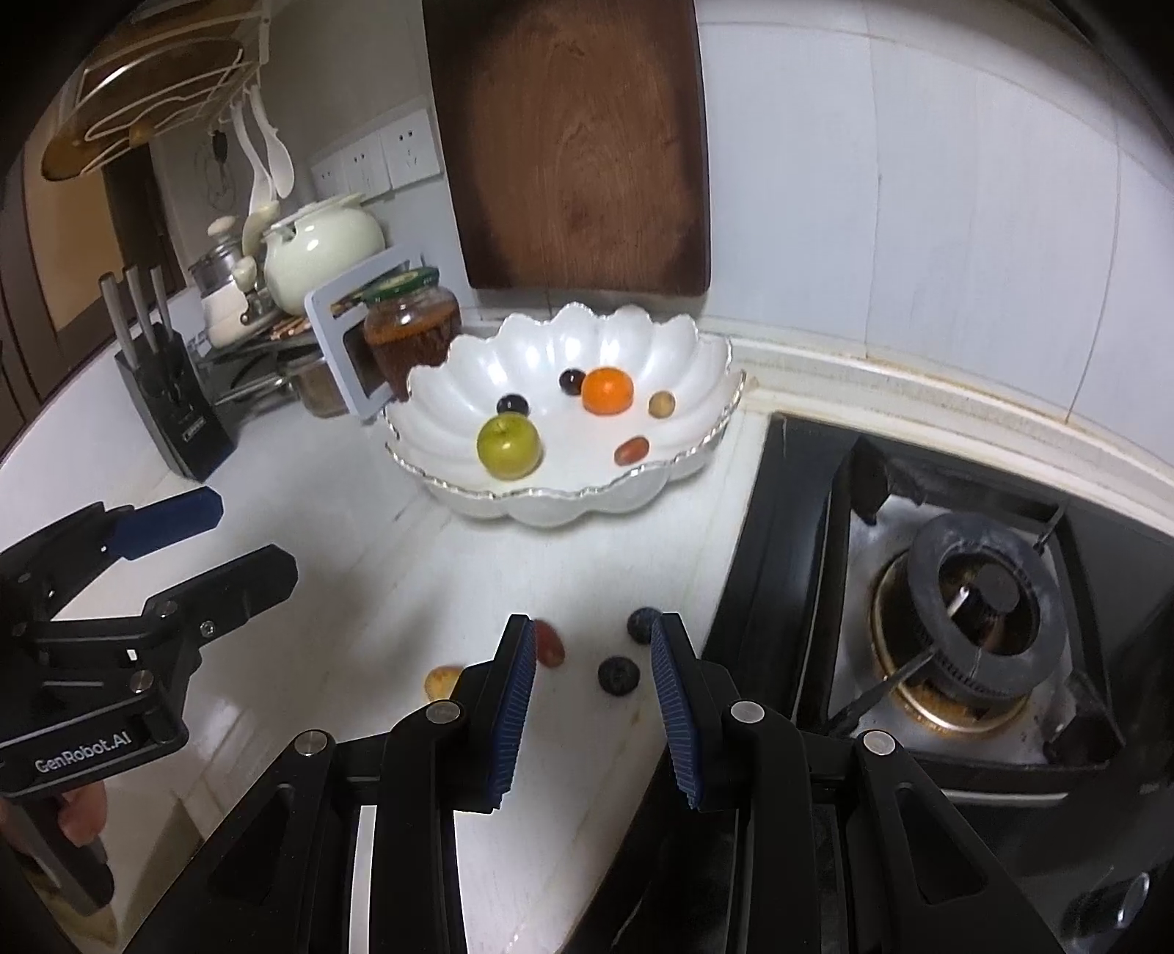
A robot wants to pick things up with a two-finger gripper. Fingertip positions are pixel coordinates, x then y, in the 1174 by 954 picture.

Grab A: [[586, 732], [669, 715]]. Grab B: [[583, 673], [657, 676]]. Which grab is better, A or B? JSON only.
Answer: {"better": "B", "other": "misses"}

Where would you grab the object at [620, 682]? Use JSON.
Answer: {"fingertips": [[580, 688], [659, 672]]}

